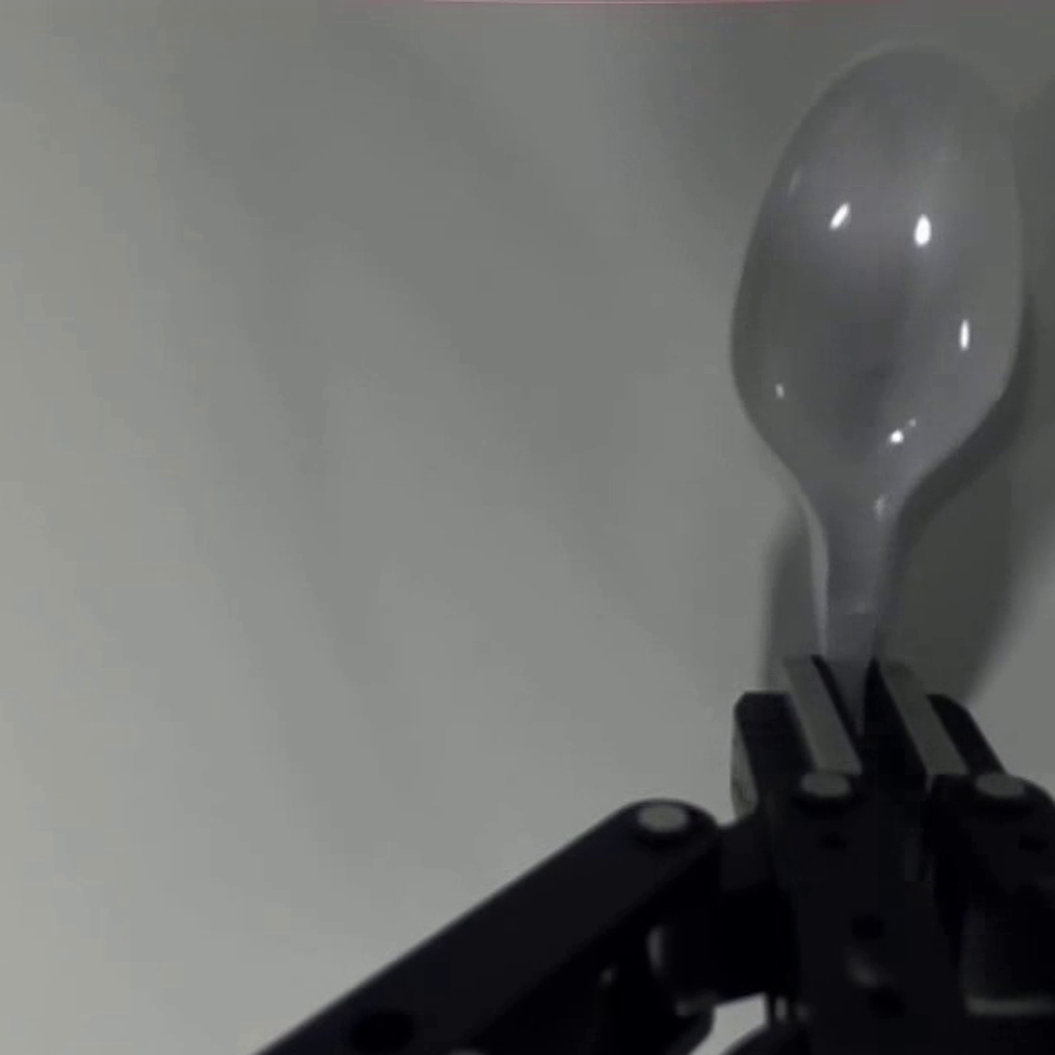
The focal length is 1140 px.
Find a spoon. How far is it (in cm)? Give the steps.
Location: (878, 302)
Endpoints: (733, 331), (989, 417)
Span in pixels = √((989 − 733)² + (417 − 331)²) = 270 px
True span ≈ 3.6 cm
Depth = focal length × true span ÷ span in pixels = 1140 × 3.6 ÷ 270 = 15.2 cm
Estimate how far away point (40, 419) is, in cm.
17.5
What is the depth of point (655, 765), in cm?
17.5
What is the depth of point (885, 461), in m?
0.156
